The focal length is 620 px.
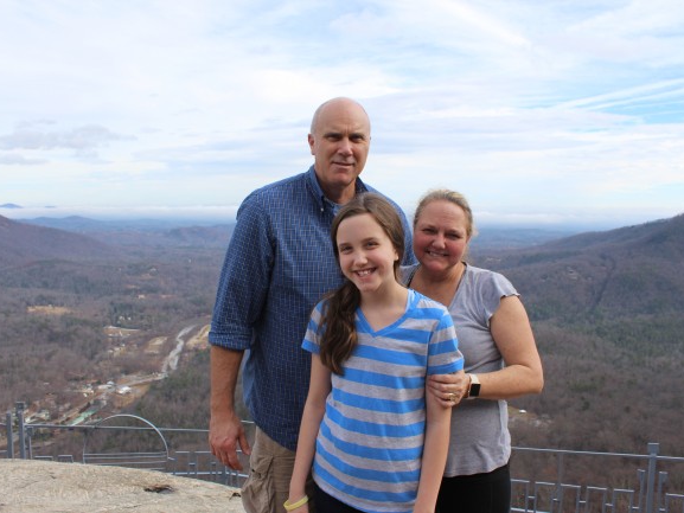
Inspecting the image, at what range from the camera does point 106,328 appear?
52852mm

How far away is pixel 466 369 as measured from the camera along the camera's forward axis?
1.96 meters

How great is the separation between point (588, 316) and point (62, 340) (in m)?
40.1

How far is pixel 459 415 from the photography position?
1953 mm

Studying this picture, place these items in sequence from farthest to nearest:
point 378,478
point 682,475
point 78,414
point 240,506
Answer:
point 78,414 → point 682,475 → point 240,506 → point 378,478

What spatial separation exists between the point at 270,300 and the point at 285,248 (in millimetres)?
222

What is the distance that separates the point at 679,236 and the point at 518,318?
68.9 meters

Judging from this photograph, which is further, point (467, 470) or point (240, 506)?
point (240, 506)

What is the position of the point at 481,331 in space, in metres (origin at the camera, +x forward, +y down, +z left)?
(1.97, 0.24, -0.44)

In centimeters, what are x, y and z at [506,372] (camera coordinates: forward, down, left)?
(191, 36, -51)

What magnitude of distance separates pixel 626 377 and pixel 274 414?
29123mm

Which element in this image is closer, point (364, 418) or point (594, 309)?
point (364, 418)

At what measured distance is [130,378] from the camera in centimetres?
3665

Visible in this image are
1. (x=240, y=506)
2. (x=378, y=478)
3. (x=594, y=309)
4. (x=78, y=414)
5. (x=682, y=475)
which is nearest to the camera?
(x=378, y=478)

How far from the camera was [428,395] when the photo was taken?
1.80 meters

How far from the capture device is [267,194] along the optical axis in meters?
2.29

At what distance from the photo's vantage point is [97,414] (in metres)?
28.2

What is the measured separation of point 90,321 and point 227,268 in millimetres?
56480

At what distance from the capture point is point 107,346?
4607 cm

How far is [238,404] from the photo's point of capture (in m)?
22.9

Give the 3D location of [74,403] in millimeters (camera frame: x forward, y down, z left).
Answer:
(31078, 7424, 13534)

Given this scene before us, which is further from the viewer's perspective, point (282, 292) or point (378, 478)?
point (282, 292)

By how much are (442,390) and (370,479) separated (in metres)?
0.34
